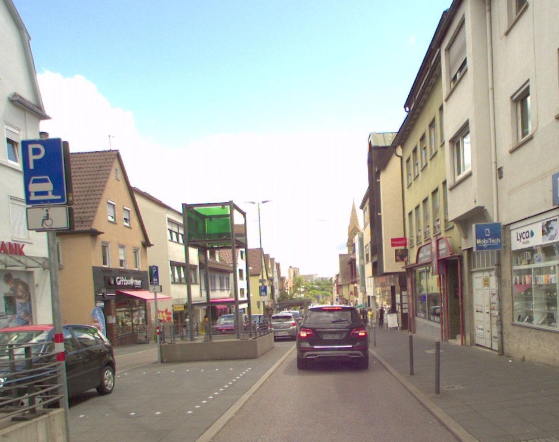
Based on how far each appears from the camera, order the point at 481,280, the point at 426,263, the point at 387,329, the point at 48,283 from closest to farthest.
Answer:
the point at 481,280 < the point at 426,263 < the point at 48,283 < the point at 387,329

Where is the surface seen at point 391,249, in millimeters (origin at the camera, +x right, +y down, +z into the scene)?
(7141, 1778, 27121)

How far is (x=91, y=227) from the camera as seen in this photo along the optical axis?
25.2 metres

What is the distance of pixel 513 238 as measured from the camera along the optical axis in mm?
10421

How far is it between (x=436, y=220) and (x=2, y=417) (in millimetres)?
16983

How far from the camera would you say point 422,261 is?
1869 cm

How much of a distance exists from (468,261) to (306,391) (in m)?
8.21

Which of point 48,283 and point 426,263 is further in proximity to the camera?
point 48,283

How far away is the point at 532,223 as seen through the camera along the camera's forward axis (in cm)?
938

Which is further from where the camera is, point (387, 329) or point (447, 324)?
point (387, 329)

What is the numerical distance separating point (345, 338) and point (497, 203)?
530cm

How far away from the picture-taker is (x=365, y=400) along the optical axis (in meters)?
6.94

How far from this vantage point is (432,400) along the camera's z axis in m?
6.58

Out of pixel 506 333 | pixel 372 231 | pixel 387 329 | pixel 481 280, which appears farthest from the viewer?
pixel 372 231

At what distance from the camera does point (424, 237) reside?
1962cm

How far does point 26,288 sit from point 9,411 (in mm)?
17478

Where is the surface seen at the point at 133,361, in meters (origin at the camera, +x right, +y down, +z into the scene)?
(-5.53, 5.32, 16.80)

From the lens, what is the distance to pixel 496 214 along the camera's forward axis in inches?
443

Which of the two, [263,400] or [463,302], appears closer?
[263,400]

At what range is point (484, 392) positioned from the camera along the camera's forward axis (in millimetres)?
6626

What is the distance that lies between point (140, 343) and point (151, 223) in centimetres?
1113

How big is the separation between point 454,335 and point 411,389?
351 inches

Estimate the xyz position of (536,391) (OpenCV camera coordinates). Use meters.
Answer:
(4.14, 2.64, 6.30)
